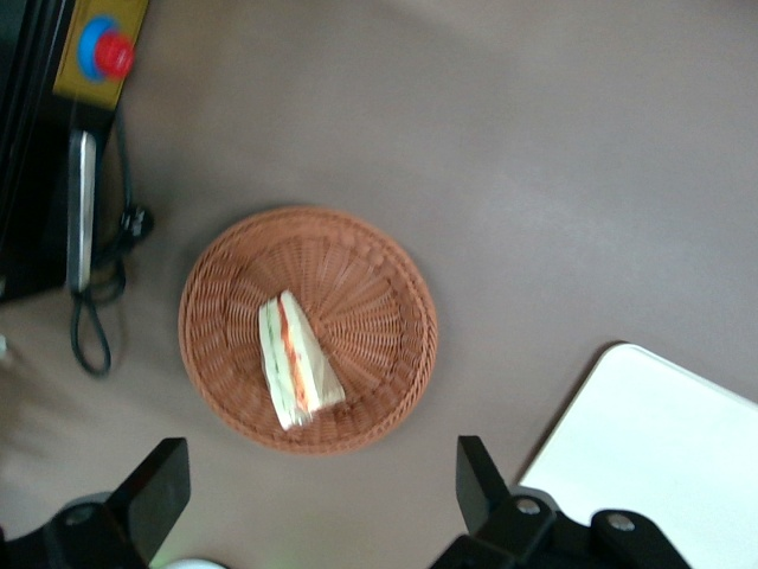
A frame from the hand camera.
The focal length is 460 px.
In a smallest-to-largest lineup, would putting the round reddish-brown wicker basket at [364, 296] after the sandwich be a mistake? no
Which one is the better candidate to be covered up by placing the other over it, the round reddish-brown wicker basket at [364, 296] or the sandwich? the sandwich
